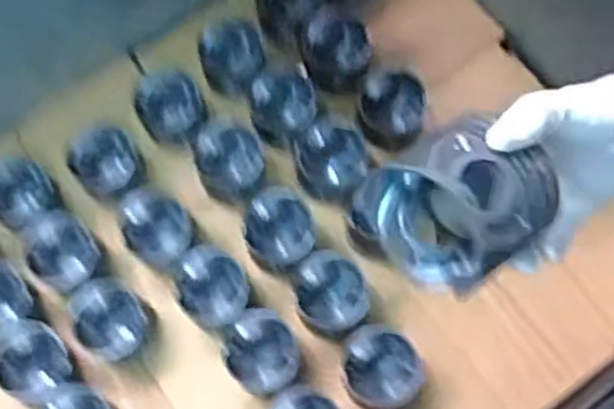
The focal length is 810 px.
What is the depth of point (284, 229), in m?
0.993
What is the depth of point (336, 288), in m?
0.969
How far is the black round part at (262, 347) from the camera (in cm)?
98.0
